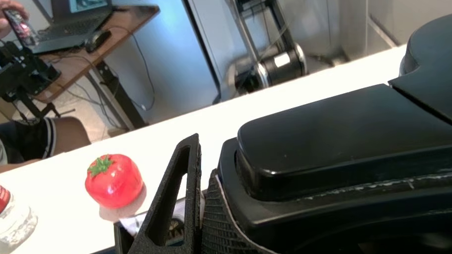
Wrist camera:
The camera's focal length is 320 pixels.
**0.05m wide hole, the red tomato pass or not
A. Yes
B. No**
B

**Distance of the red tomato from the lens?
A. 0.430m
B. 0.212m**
A

